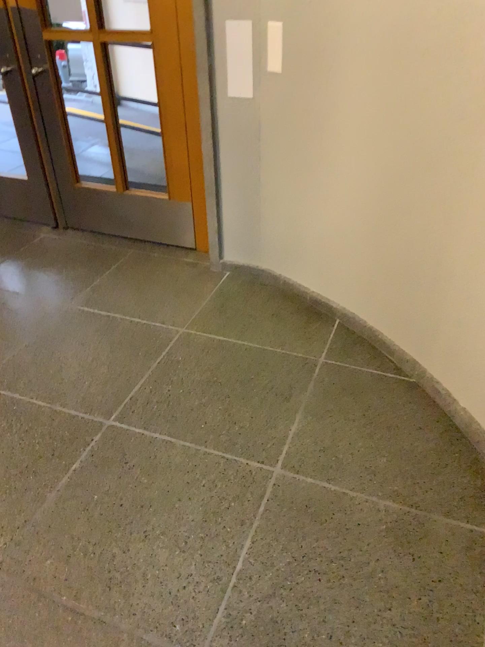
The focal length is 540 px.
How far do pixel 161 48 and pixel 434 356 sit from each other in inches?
81.1

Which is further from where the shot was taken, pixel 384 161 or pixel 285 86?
pixel 285 86

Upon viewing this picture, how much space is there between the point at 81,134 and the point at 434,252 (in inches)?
118

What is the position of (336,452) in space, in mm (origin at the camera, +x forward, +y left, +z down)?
(2053, -363, 521)

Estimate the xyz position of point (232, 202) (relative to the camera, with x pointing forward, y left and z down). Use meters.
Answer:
(2.95, 0.05, -0.63)

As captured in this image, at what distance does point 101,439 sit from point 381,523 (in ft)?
3.62

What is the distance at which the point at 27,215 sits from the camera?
3.79m

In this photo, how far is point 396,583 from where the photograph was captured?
1.62 m

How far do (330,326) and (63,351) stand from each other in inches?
52.7

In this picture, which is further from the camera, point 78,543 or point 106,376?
point 106,376

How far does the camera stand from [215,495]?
1910 mm

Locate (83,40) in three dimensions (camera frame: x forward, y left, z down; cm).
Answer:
(295, 87, -152)

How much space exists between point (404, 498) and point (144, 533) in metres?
0.90

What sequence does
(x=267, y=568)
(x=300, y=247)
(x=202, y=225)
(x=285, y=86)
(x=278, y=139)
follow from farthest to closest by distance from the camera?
1. (x=202, y=225)
2. (x=300, y=247)
3. (x=278, y=139)
4. (x=285, y=86)
5. (x=267, y=568)

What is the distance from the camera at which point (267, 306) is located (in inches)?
115

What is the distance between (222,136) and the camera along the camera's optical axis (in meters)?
2.76

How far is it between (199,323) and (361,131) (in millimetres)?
1221

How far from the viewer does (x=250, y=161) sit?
9.16 ft

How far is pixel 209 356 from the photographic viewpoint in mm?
2562

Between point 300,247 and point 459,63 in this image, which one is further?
point 300,247

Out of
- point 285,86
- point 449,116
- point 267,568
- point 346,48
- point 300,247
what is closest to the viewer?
point 267,568

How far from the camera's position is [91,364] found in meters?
2.53

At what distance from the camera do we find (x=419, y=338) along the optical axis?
7.46 feet
